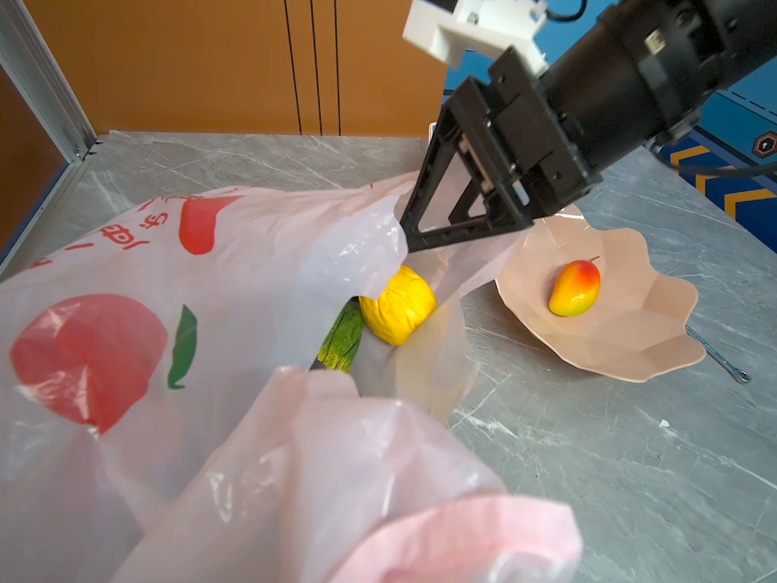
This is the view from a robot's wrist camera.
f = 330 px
What's the real length of the mango at <575, 287>, longest dimension in millimeters? Number only.
77
If I'm looking through this camera, how far away is the plate at <665, 324> in millimeters? Number only.
395
